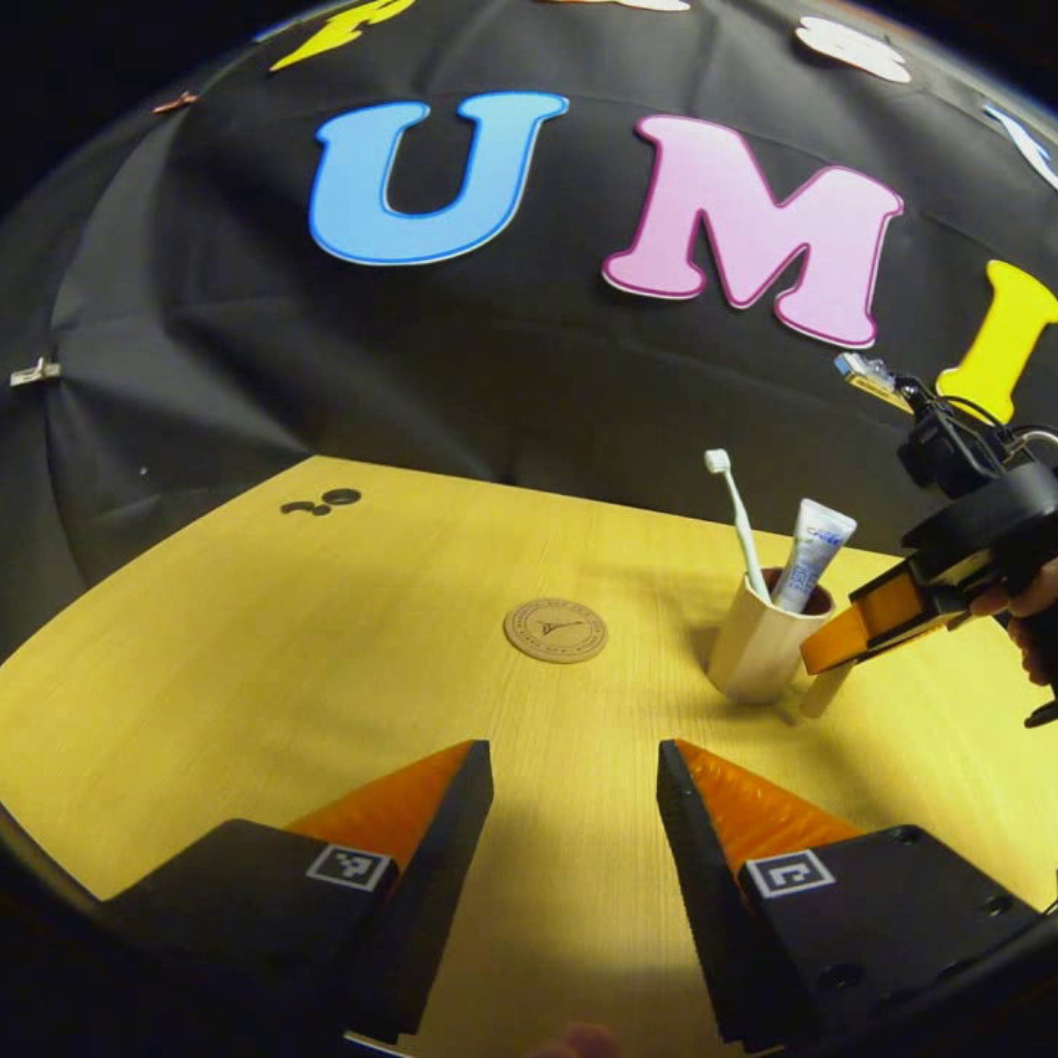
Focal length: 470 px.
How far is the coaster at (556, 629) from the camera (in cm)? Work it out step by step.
True size ≈ 9.1 cm
Edge pixels: (504, 631), (607, 631)
Apparent size = 607 - 504 = 103 px
Distance from the camera = focal length * true size / apparent size = 470 * 9.1 / 103 = 41.5 cm
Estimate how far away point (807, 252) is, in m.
0.407
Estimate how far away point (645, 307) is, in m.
0.482
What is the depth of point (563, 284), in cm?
46.9
